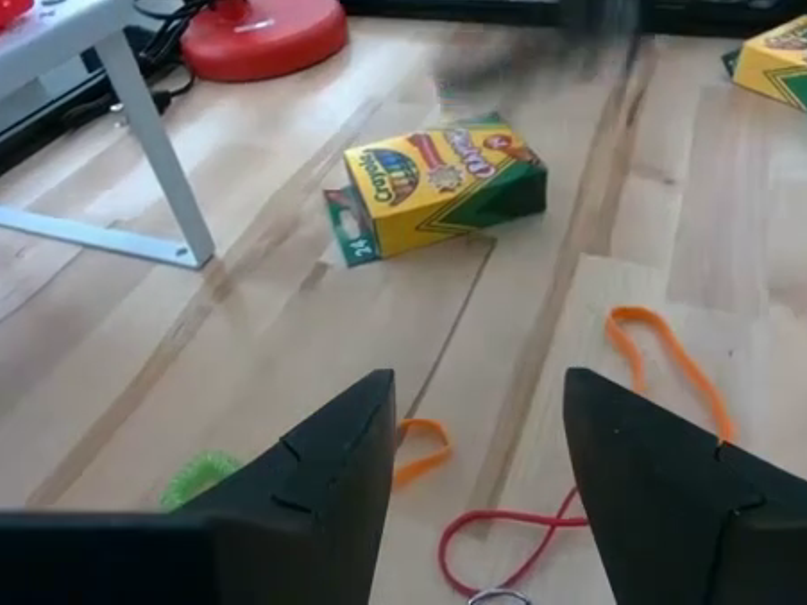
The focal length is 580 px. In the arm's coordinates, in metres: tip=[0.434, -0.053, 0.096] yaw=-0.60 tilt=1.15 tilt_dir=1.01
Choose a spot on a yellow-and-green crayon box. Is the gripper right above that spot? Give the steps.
Yellow-and-green crayon box: at (448, 181)
Spot straight below the gripper: (489, 591)
Error right in the image ≈ -0.008 m
Error up in the image ≈ 0.193 m
Image right, in the arm's axes = (cos(yaw), sin(yaw)) = (cos(-0.60), sin(-0.60)) = (0.825, -0.565)
Image up, in the arm's axes = (-sin(yaw), cos(yaw)) = (0.565, 0.825)
Move = error right × image right + error up × image up = -0.008 × (0.825, -0.565) + 0.193 × (0.565, 0.825) = (0.102, 0.164) m
New position = tip + move = (0.434, -0.053) + (0.102, 0.164) = (0.536, 0.111) m
Distance to move = √(0.102² + 0.164²) = 0.193 m
Lined up (within 0.02 m)? 0.193 ≥ 0.02, so no
